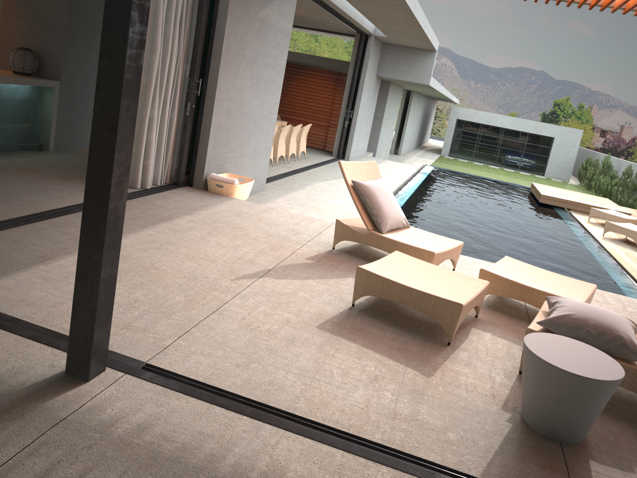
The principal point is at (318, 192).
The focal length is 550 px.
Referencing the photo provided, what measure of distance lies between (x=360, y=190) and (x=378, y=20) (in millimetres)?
7022

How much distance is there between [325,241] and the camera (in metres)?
5.39

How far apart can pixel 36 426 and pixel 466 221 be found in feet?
26.9

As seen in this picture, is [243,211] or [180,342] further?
[243,211]

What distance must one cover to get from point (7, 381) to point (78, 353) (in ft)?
0.96

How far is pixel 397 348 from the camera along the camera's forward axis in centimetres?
336

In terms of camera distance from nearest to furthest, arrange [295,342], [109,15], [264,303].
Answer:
1. [109,15]
2. [295,342]
3. [264,303]

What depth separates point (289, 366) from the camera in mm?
2905

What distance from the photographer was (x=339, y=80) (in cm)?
1877

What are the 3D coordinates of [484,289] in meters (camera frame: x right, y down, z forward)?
(1.19, 0.70, 3.95)

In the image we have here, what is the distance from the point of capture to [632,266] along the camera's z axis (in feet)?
27.4

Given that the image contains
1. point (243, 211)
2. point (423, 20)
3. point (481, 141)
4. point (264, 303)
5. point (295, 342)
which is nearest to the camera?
point (295, 342)

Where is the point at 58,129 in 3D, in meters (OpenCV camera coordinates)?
(-3.37, -0.83, 7.14)

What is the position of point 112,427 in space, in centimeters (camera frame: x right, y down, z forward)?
(-81, 92, 215)

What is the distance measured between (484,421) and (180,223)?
129 inches

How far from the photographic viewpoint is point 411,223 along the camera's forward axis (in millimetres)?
8453

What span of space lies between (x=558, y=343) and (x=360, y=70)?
1204 cm

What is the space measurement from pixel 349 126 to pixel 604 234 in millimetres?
6618

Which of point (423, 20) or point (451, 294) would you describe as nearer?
point (451, 294)

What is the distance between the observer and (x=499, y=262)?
472 centimetres

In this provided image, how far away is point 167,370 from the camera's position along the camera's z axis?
2.62 meters

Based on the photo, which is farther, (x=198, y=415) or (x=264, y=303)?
(x=264, y=303)

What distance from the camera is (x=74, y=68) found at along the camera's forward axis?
717 centimetres
